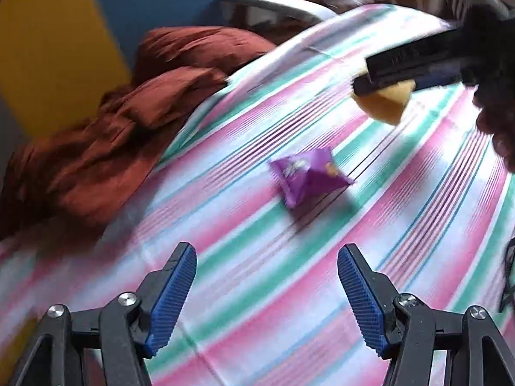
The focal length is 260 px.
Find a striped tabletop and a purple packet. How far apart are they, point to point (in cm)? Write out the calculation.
Striped tabletop: pixel (417, 220), depth: about 20.8 cm
Purple packet: pixel (308, 175), depth: about 22.2 cm
Difference in the image plane: about 10.8 cm
Depth difference = 22.2 - 20.8 = 1.4 cm
Straight-line distance = sqrt(difference in the image plane^2 + depth difference^2) = sqrt(10.8^2 + 1.4^2) = 10.9 cm
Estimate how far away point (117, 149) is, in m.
0.258
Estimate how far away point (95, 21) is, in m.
0.524
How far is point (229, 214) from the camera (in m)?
0.237
